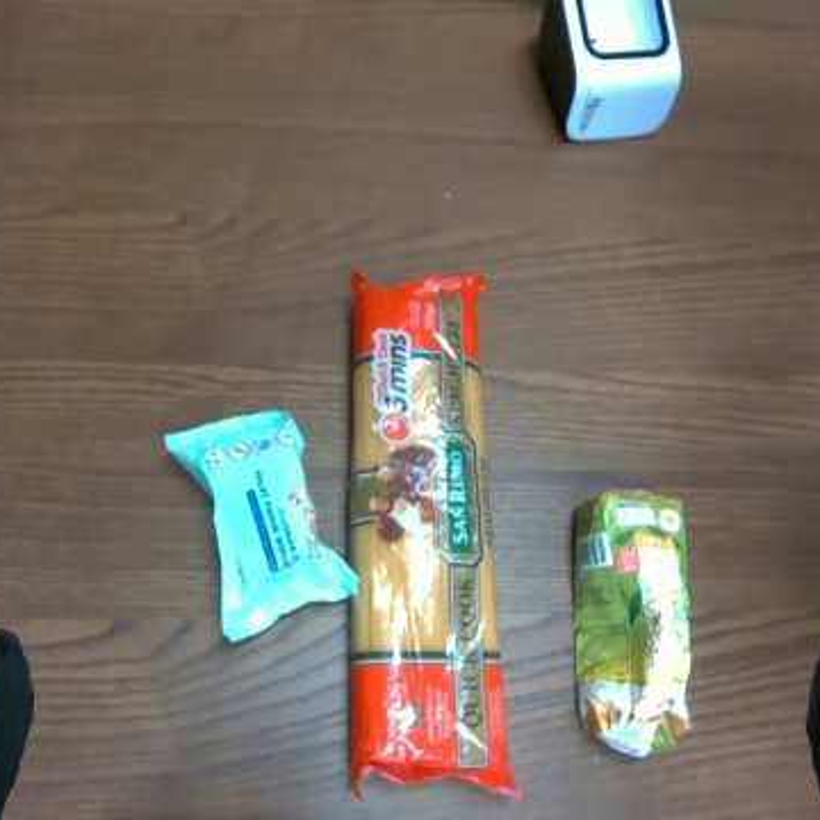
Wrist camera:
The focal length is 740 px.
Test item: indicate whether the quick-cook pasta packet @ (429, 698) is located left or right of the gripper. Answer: right
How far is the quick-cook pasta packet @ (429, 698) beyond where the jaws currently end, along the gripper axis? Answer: roughly 21cm
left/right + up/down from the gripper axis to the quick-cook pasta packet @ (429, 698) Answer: 1cm to the right and 23cm down
